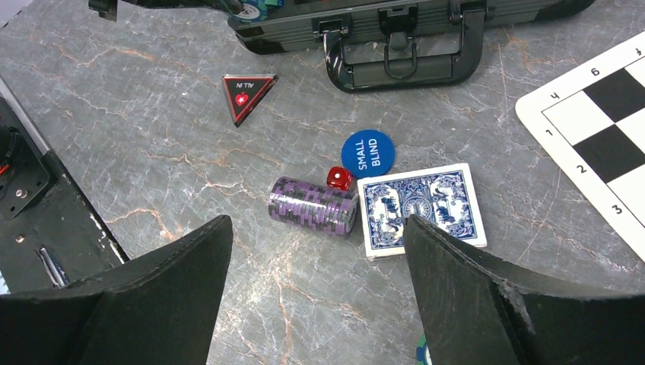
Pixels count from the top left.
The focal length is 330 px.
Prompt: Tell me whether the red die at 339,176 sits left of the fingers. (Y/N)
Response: N

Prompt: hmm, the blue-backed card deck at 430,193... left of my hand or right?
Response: right

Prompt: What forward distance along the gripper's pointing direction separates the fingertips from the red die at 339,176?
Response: 0.103m in the pointing direction.

